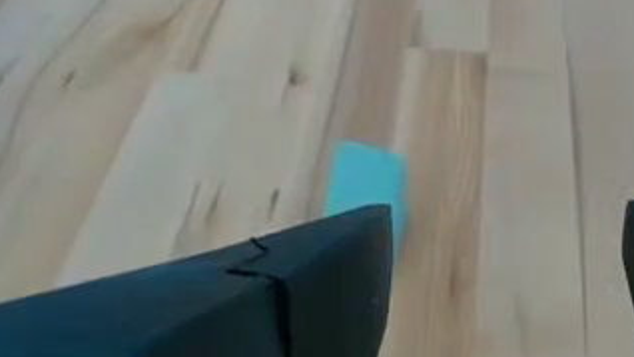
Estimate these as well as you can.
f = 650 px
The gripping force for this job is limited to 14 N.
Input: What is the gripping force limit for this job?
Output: The gripping force limit is 14 N.
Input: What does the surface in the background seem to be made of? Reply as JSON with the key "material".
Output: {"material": "wood"}
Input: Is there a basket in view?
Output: No, there is no basket in view.
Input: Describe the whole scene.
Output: The camera looks down at a light wooden surface made of planks with visible grain and dark knots. A small light blue block rests on it, partly hidden behind a dark gripper finger that reaches in from the lower left. Part of another dark shape shows at the right edge.
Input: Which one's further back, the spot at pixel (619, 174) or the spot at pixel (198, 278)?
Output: the spot at pixel (619, 174)
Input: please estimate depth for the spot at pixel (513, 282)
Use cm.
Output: around 26.5 cm
